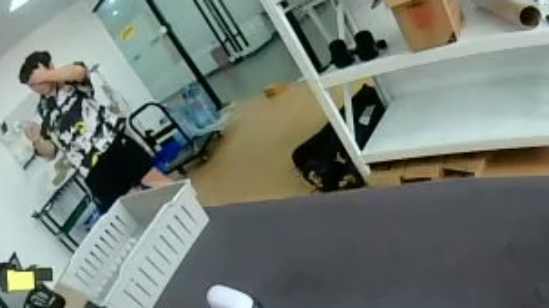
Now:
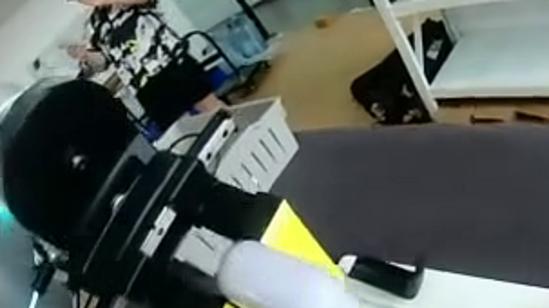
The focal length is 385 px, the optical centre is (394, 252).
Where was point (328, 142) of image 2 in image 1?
[229, 214]
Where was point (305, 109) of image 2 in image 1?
[250, 179]
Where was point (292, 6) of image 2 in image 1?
[246, 74]
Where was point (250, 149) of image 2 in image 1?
[167, 223]
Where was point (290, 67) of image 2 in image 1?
[241, 137]
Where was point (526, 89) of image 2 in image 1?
[450, 146]
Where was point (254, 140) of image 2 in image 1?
[170, 216]
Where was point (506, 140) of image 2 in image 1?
[350, 203]
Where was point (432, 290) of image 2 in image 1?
out of view
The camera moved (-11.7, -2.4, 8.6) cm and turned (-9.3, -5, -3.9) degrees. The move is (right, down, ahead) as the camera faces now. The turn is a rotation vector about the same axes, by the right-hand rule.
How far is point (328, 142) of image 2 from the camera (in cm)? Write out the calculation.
Match in image 1: (229, 214)
Lens distortion: too large to triangulate
Depth ≈ 48.1 cm
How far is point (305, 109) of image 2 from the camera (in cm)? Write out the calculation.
Match in image 1: (250, 179)
Lens distortion: too large to triangulate
Depth ≈ 225.6 cm
